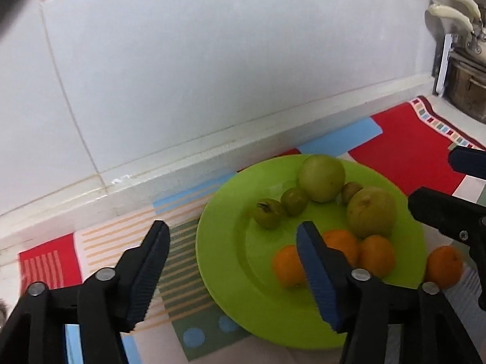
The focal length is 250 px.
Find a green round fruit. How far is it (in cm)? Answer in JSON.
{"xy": [322, 175], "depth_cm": 23.7}
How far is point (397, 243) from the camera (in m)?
0.191
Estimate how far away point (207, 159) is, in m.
0.279
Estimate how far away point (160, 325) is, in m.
0.170
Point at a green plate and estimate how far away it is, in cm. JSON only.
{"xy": [237, 251], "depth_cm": 21.3}
